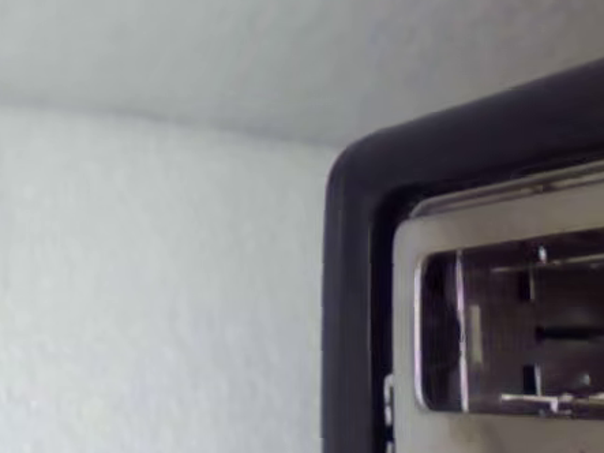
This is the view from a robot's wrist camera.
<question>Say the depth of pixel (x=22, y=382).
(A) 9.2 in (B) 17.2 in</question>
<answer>B</answer>
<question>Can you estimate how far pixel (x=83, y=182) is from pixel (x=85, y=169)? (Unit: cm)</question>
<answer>0.7 cm</answer>
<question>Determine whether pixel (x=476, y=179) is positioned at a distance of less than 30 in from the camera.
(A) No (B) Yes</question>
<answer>B</answer>
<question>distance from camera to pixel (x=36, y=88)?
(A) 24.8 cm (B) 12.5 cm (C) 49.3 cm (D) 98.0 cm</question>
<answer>C</answer>
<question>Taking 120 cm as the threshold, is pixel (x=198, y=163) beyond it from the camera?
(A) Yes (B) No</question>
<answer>B</answer>
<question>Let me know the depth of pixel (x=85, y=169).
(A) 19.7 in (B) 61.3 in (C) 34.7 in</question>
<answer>A</answer>
